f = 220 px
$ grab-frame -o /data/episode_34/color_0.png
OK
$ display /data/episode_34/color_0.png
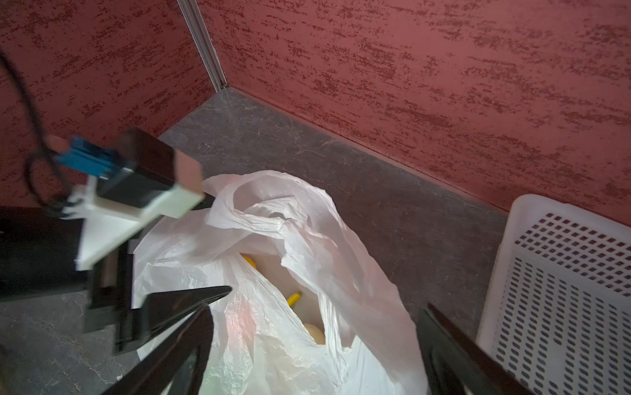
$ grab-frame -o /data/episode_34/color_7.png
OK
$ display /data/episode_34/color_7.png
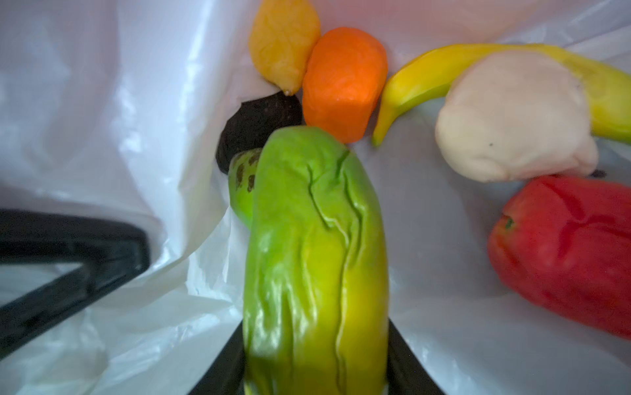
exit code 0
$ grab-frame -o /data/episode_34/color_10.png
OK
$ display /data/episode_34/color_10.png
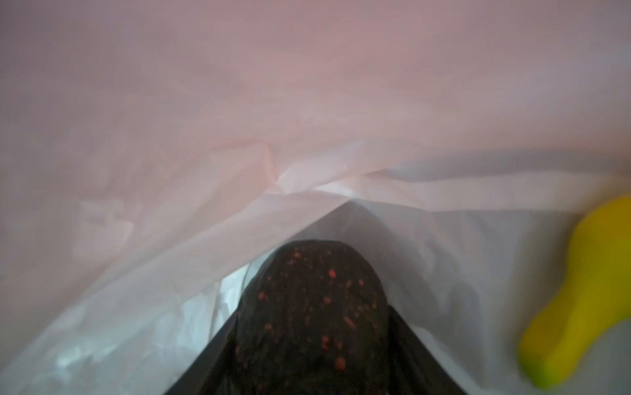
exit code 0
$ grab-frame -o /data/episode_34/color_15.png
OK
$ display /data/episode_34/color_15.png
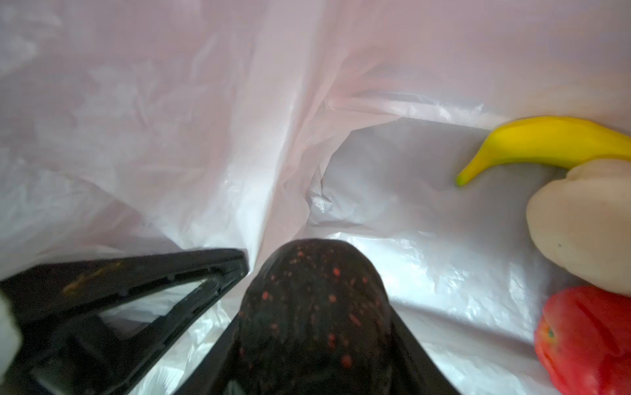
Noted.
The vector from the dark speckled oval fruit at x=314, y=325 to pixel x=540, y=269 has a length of 213 millimetres.
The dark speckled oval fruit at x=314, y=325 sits 62 millimetres from the camera.
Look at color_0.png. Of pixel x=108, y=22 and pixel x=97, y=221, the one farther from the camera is pixel x=108, y=22.
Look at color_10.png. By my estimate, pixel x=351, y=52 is 114 millimetres from the camera.
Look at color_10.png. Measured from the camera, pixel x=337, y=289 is 68 millimetres away.
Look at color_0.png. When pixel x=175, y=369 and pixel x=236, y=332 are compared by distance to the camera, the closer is pixel x=175, y=369.
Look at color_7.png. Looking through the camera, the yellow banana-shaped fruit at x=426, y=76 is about 156 millimetres away.
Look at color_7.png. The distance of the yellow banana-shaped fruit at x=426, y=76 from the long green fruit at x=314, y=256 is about 152 millimetres.
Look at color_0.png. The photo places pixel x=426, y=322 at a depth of 88 millimetres.
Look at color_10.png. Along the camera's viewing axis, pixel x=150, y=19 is 184 millimetres out.
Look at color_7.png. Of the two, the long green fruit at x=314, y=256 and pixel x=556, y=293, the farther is pixel x=556, y=293.
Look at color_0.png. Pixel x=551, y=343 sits 327 millimetres from the camera.
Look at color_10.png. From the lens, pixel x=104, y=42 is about 210 millimetres away.
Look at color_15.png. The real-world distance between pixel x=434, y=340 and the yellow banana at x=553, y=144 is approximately 178 millimetres.
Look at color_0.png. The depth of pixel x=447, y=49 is 334 millimetres.
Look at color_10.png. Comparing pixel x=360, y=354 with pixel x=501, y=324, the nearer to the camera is pixel x=360, y=354.
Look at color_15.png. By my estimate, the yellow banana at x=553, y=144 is 170 millimetres from the camera.
